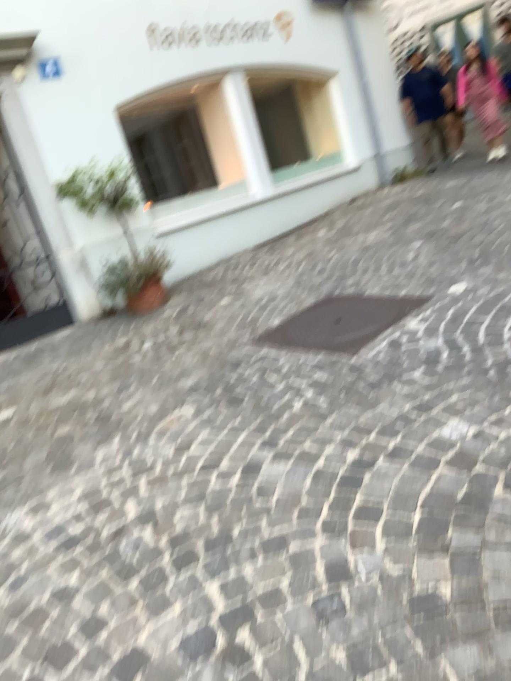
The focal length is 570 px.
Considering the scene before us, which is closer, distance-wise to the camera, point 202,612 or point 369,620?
point 369,620

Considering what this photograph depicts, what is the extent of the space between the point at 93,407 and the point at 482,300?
2.28 metres

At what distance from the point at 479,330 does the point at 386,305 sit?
2.66 ft

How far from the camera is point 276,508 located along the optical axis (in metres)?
1.99

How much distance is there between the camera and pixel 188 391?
126 inches

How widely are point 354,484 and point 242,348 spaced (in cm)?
172

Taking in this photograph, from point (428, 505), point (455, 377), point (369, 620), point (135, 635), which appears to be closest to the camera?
point (369, 620)

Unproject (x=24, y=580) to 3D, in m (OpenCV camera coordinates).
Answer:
(-0.79, 0.84, 1.97)

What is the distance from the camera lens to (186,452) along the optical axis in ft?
8.32

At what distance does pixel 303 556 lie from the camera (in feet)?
5.70

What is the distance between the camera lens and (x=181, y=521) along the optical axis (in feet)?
6.75

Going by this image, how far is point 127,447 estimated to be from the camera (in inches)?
107

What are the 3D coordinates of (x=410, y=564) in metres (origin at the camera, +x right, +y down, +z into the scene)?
(0.43, 0.64, 1.60)

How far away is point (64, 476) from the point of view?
260cm

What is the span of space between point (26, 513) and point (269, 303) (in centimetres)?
250

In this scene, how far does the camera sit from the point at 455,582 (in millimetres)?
1507

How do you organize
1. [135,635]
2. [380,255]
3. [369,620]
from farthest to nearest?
[380,255]
[135,635]
[369,620]

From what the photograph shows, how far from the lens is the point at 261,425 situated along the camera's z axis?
2.60 meters

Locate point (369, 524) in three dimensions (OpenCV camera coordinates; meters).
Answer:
(0.36, 0.60, 1.80)

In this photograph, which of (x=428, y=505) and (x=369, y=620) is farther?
(x=428, y=505)

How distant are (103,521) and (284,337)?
1.73m

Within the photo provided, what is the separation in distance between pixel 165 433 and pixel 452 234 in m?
3.11

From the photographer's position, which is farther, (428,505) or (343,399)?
(343,399)
